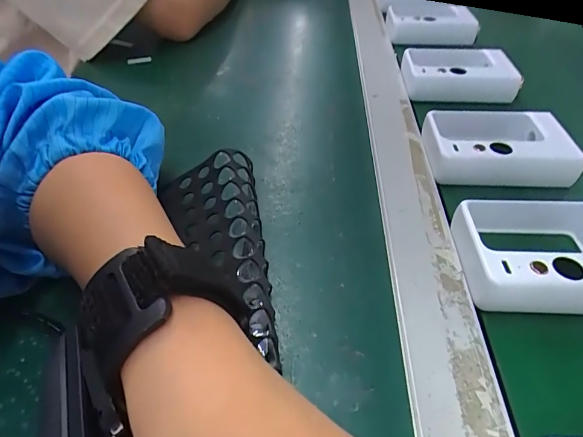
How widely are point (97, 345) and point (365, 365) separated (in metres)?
0.120

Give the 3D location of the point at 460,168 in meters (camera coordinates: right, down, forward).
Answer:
(0.115, -0.034, 0.265)

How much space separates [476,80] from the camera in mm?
344

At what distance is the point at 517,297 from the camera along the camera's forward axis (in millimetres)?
195

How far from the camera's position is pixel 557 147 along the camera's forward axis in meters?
0.263

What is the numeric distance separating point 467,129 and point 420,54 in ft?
0.360

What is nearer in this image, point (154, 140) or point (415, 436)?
point (415, 436)

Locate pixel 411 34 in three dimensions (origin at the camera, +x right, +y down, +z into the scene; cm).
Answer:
(13.6, -21.0, 44.6)

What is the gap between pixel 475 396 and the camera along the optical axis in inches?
6.81

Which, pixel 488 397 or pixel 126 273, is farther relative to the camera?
pixel 488 397

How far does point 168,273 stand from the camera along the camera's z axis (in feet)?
0.371

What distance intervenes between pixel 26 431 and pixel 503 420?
7.96 inches

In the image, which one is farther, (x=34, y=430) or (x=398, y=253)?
(x=398, y=253)

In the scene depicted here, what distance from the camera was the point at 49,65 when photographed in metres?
0.196

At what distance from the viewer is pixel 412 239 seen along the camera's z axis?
0.240 meters

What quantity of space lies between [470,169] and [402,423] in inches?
6.80

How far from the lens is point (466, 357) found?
7.28 inches

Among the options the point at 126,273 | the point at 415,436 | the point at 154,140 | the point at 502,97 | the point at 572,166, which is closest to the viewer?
the point at 126,273

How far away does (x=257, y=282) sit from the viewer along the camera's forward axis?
18.7 cm

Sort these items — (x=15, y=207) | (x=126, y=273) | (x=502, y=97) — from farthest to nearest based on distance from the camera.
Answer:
(x=502, y=97) → (x=15, y=207) → (x=126, y=273)

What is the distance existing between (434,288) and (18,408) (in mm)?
207

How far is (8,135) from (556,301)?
0.271m

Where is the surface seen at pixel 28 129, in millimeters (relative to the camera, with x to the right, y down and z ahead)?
(-119, -40, 176)
